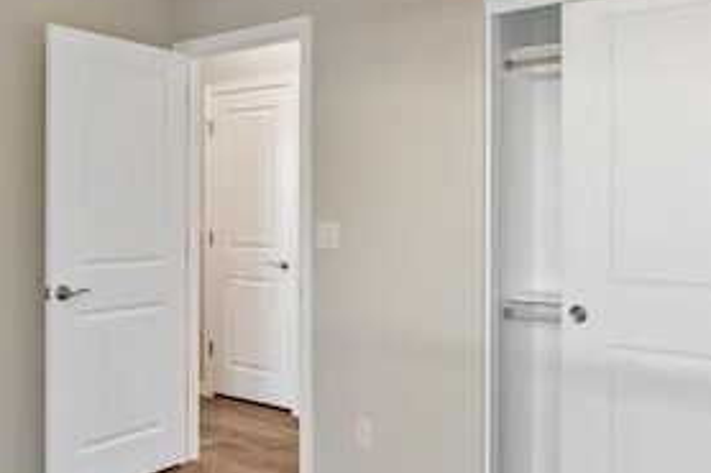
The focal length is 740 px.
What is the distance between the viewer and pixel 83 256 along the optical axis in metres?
3.27

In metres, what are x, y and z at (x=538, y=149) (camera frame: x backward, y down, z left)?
(-3.35, -0.39, -0.81)

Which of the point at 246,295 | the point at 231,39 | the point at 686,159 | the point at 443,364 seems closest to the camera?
the point at 686,159

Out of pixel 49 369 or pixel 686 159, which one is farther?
pixel 49 369

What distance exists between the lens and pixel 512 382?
10.8 feet

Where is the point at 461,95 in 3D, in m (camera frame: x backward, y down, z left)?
(-2.90, -0.55, -0.41)

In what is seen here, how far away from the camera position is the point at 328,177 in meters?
3.27

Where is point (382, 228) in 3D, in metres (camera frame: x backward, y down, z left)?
(-3.12, -0.03, -0.11)

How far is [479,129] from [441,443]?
4.07ft

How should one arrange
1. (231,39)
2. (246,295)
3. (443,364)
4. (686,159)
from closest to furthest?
(686,159)
(443,364)
(231,39)
(246,295)

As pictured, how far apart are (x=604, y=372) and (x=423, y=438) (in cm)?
79

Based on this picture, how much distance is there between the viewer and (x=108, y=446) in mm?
3402

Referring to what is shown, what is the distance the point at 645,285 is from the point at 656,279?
0.12 feet

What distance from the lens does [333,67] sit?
3.24 m

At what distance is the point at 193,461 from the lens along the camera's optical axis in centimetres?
386

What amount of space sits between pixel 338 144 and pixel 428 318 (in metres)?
0.85

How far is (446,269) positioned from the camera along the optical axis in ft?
9.68

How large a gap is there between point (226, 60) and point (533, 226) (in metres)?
2.74

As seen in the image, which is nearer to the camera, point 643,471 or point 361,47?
point 643,471

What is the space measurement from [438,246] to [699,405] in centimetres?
105

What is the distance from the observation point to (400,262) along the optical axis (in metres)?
3.08

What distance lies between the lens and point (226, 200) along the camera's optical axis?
5191 millimetres
